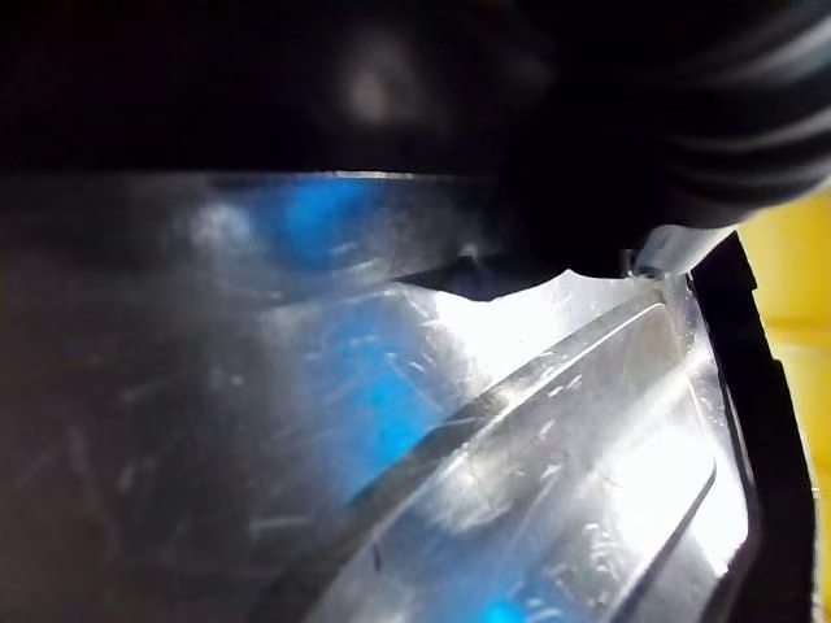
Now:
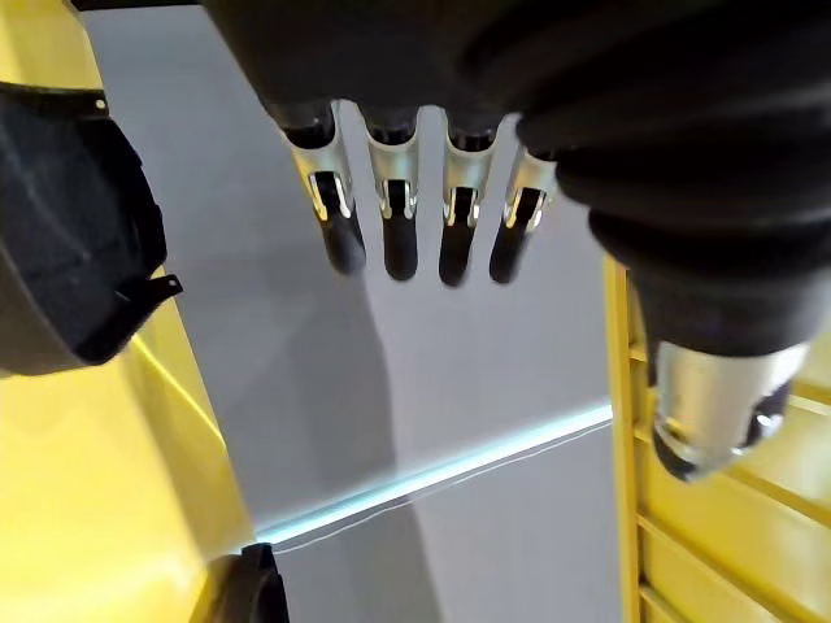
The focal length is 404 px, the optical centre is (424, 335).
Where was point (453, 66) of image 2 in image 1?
on the gripper
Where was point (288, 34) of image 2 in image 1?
on the gripper
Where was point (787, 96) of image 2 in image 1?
on the gripper
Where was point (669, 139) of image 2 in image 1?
on the gripper
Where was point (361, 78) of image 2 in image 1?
on the gripper
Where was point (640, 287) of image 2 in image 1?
on the gripper
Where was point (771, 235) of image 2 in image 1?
on the gripper
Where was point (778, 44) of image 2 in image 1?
on the gripper
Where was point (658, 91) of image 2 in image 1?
on the gripper
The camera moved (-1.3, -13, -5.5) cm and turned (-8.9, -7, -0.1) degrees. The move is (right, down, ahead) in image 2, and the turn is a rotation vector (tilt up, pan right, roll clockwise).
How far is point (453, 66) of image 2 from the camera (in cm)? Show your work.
Match in image 1: it moves with the camera, so can't triangulate
Estimated depth: about 6.3 cm
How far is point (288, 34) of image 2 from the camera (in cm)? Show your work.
Match in image 1: it moves with the camera, so can't triangulate
Estimated depth: about 6.1 cm
